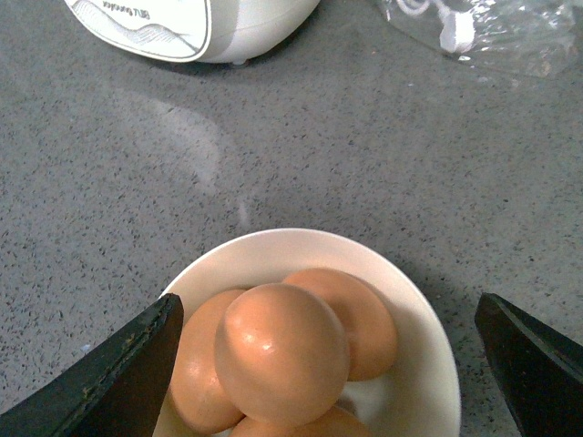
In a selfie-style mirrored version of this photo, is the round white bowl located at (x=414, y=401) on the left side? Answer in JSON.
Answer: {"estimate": "yes"}
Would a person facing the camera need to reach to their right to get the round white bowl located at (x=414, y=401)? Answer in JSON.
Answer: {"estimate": "no"}
